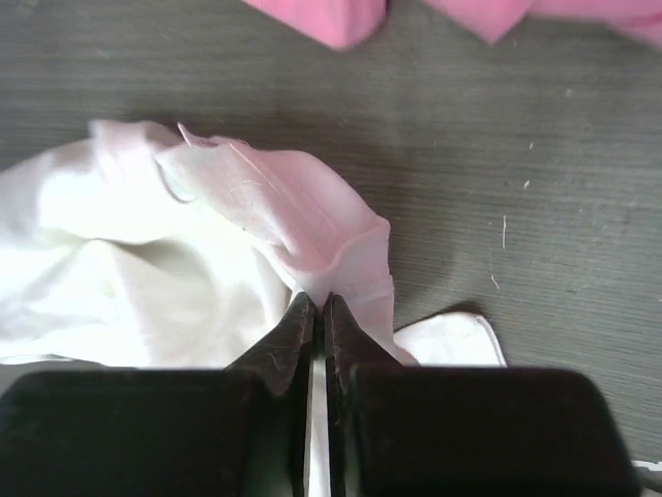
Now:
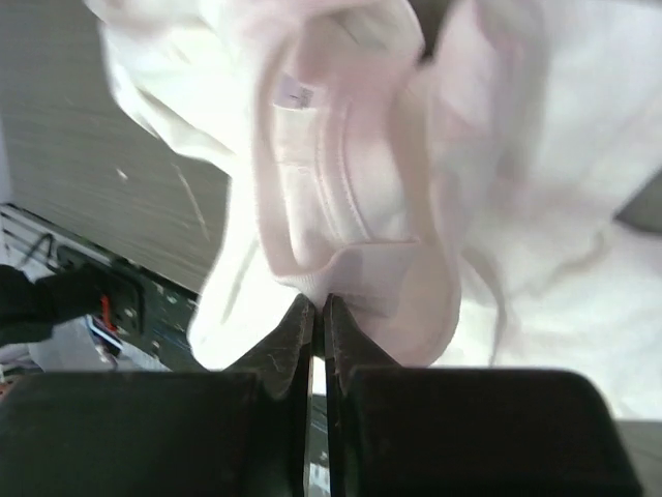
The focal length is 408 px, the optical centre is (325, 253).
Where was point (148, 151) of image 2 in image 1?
hidden
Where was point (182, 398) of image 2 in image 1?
on the gripper
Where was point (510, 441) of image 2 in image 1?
on the gripper
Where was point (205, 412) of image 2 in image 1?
on the gripper
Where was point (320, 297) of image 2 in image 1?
moved
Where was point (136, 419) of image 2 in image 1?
on the gripper
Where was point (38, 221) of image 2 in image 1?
out of view
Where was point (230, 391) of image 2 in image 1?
on the gripper
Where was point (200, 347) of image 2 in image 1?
out of view
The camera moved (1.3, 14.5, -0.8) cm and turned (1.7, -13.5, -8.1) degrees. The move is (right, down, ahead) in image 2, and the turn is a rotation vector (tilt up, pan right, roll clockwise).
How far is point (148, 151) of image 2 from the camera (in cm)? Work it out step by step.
Match in image 1: hidden, so can't triangulate
Depth: about 40.4 cm
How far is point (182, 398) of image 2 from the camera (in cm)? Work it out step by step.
Match in image 1: it moves with the camera, so can't triangulate
Depth: about 3.3 cm
